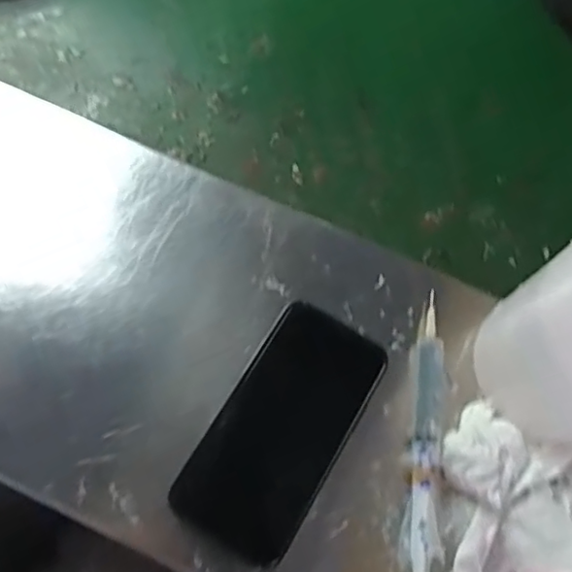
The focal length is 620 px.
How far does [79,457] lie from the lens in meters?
0.36

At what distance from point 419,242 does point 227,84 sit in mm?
199

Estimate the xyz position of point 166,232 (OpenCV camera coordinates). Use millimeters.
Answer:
(-82, -36, 419)

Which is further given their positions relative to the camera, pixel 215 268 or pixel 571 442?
pixel 215 268

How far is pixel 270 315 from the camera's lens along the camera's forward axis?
0.40 metres

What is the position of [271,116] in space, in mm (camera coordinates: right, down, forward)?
(-12, -136, 492)

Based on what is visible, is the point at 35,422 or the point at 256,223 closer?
the point at 35,422

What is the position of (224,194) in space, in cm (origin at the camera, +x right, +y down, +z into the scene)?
(-4.3, -6.4, 43.3)

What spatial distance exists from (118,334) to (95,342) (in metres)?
0.01

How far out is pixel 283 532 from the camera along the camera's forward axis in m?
0.35

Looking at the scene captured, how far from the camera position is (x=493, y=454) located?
35.6cm

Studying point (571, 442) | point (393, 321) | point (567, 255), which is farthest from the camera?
point (393, 321)

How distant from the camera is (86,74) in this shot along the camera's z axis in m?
0.50

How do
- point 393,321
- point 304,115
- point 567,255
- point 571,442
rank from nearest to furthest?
1. point 567,255
2. point 571,442
3. point 393,321
4. point 304,115

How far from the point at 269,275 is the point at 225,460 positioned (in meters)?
0.12

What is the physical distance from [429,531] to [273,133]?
1.009ft

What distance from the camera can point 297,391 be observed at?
379mm

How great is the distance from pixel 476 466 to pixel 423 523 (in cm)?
4.4

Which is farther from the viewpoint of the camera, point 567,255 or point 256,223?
point 256,223

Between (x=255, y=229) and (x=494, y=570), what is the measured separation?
9.95 inches

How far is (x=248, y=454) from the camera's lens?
363 millimetres

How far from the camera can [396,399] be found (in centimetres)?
38.8

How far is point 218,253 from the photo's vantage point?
41.6 cm
